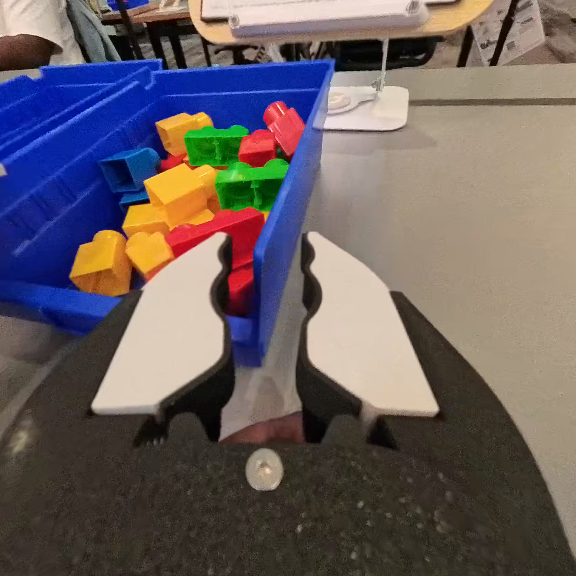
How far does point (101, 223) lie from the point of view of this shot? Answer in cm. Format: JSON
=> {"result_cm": 27.4}
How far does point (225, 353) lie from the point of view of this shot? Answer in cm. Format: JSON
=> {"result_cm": 7.4}
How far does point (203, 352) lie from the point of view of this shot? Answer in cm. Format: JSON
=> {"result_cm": 7.4}
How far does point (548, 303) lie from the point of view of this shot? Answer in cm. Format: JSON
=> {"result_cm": 21.7}
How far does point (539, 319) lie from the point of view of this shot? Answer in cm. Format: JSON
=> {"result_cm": 21.0}
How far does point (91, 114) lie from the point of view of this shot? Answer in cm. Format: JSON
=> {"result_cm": 25.2}
